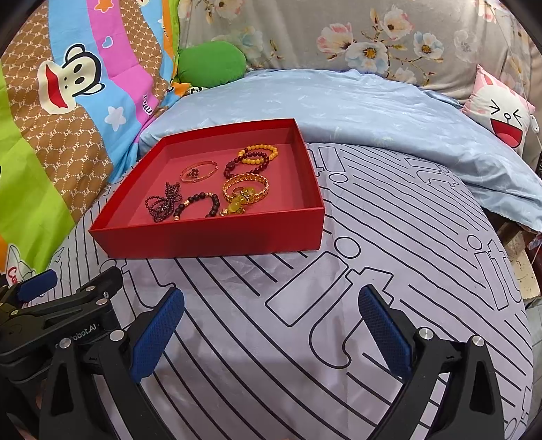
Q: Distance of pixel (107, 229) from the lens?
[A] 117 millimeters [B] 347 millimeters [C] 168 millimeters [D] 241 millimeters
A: [C] 168 millimeters
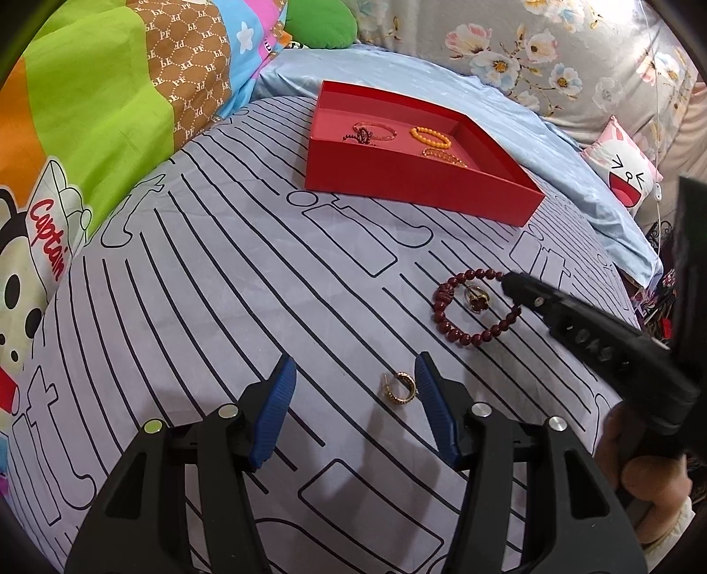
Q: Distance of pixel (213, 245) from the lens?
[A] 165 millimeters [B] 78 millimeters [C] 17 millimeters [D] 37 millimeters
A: [A] 165 millimeters
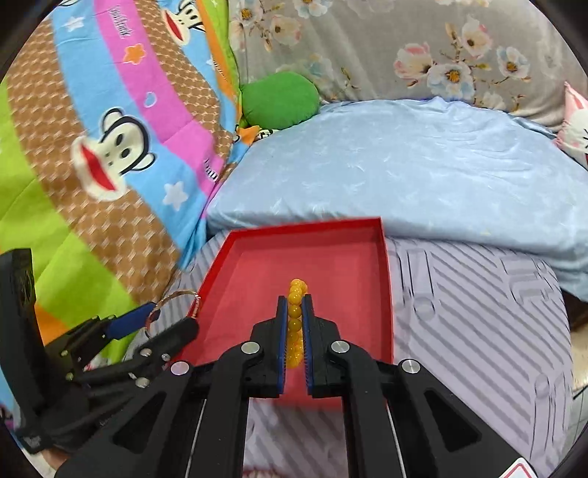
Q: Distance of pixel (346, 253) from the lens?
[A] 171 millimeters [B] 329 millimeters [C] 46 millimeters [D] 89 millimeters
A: [B] 329 millimeters
